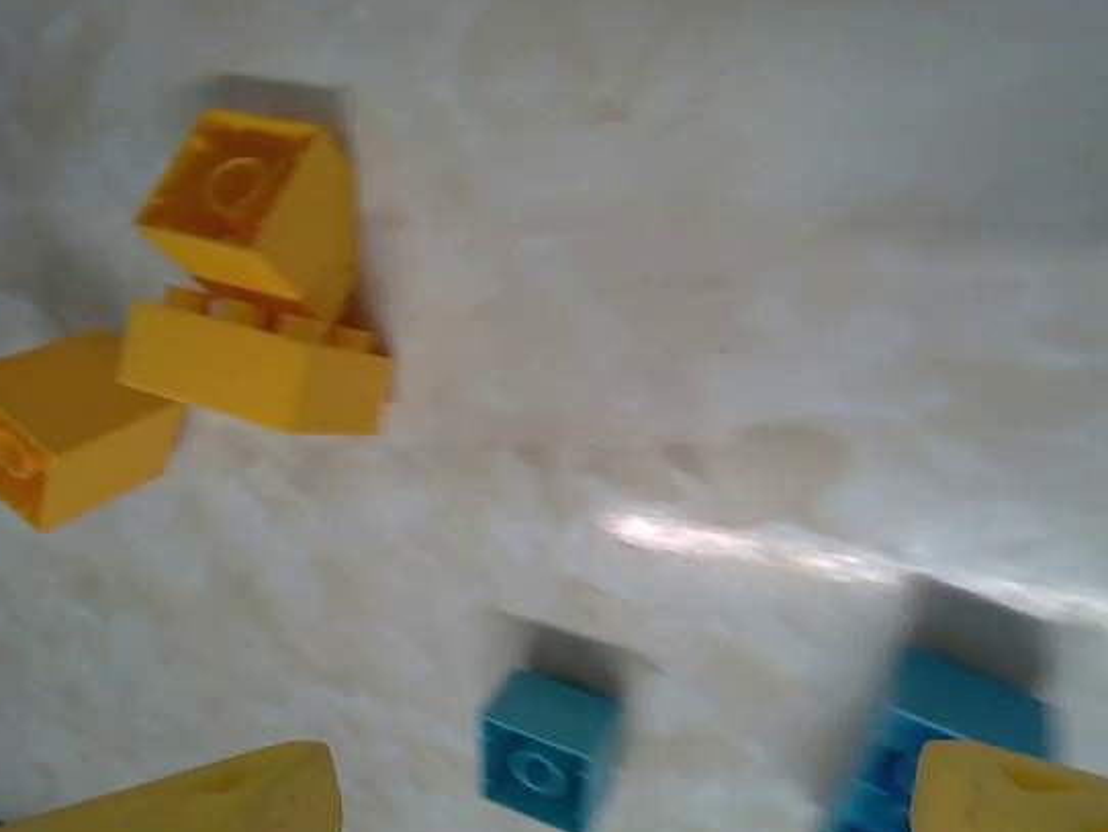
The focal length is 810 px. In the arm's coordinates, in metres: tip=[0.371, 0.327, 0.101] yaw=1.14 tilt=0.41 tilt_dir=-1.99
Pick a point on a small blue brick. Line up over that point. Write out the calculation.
Small blue brick: at (550, 732)
Going straight down, the gripper lands at: (793, 479)
Offset right in the picture ≈ -0.049 m
Offset up in the picture ≈ -0.069 m
Picture right, in the arm's axes = (cos(yaw), sin(yaw)) = (cos(1.14), sin(1.14)) = (0.418, 0.909)
Picture up, in the arm's axes = (-sin(yaw), cos(yaw)) = (-0.909, 0.418)
Move = offset right * picture right + offset up * picture up = -0.049 * (0.418, 0.909) + (-0.069) * (-0.909, 0.418) = (0.042, -0.073) m
New position = tip + move = (0.371, 0.327) + (0.042, -0.073) = (0.413, 0.254) m
Distance to move = sqrt(0.042^2 + (-0.073)^2) = 0.084 m
Lined up already (within 0.02 m)? 0.084 >= 0.02, so no
